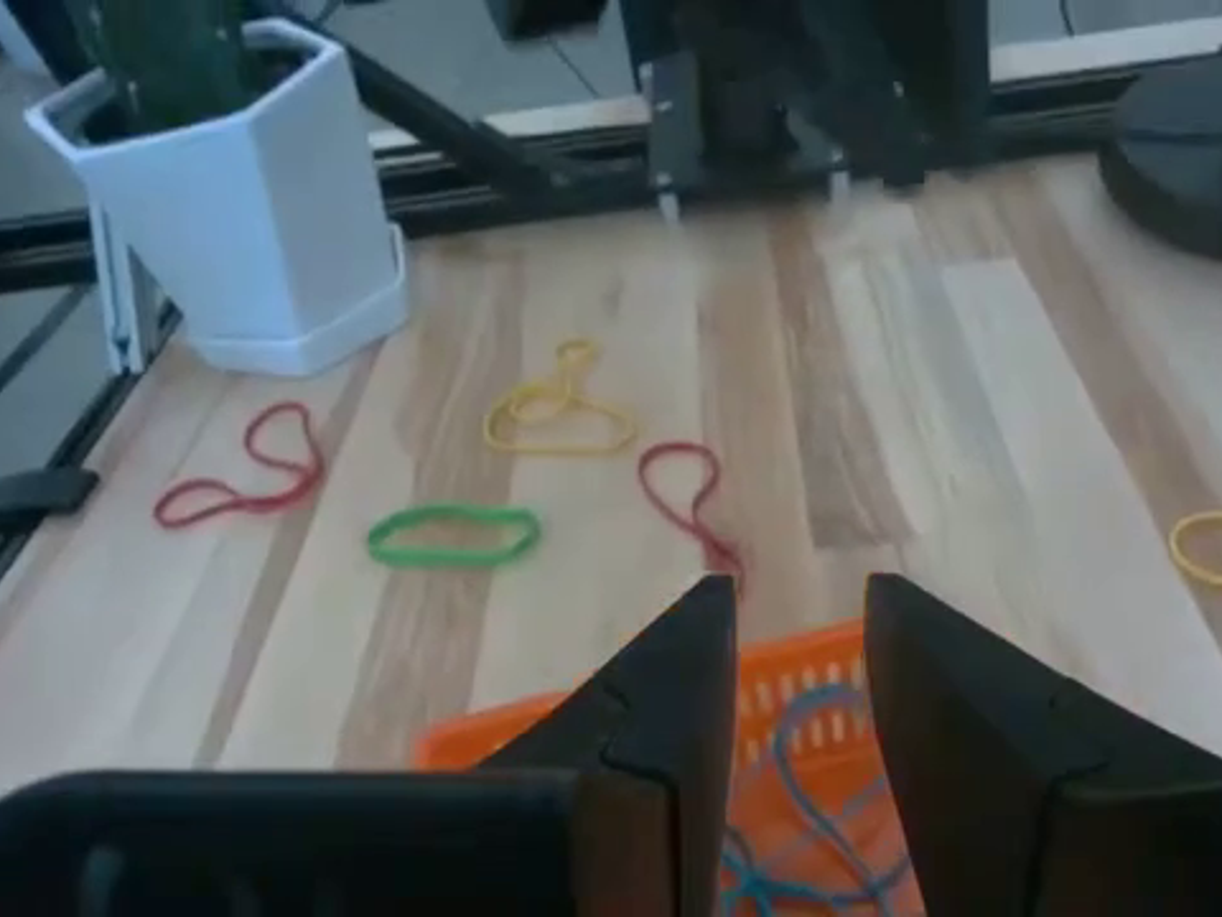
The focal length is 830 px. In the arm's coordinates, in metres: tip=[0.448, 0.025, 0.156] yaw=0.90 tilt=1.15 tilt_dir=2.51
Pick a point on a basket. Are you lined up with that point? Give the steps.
Basket: pixel (813, 661)
Where the gripper would land if it went straight down: below the image
Gap right in the image ≈ 0.004 m
Gap up in the image ≈ 0.066 m
Image right, in the arm's axes = (cos(yaw), sin(yaw)) = (cos(0.90), sin(0.90)) = (0.622, 0.783)
Image up, in the arm's axes = (-sin(yaw), cos(yaw)) = (-0.783, 0.622)
Move = gap right · image right + gap up · image up = 0.004 · (0.622, 0.783) + 0.066 · (-0.783, 0.622) = (-0.049, 0.044) m
Goal = tip + move = (0.448, 0.025) + (-0.049, 0.044) = (0.399, 0.069) m
Length of the move = √((-0.049)² + 0.044²) = 0.066 m
Lined up (within 0.02 m)? 0.066 ≥ 0.02, so no
